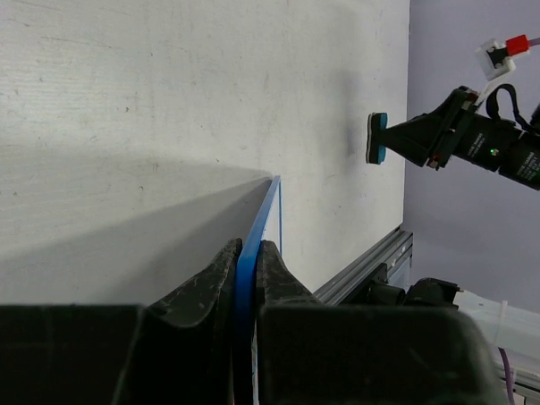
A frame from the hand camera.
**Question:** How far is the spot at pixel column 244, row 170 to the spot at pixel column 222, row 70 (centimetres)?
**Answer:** about 9.4 centimetres

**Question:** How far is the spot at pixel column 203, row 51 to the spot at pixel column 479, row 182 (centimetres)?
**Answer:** about 69.3 centimetres

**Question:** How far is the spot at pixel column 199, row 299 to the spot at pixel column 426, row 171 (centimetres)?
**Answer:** about 82.1 centimetres

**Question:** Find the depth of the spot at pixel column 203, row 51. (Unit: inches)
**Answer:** about 11.5 inches

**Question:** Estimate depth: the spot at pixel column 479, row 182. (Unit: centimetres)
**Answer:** about 75.8 centimetres

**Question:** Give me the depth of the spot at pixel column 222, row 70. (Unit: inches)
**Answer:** about 12.2 inches

